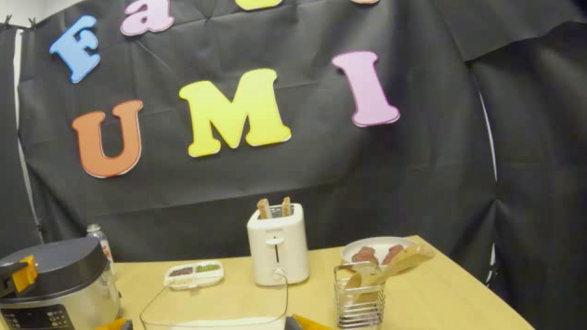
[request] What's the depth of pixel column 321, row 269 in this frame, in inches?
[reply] 28.0 inches.
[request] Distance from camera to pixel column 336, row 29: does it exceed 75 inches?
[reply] No.
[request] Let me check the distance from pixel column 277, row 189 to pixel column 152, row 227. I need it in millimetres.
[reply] 471 millimetres.
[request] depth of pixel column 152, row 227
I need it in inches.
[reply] 37.5 inches.
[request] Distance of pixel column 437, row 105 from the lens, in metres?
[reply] 0.984 metres.
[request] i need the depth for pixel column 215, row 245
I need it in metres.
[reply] 0.973 metres.
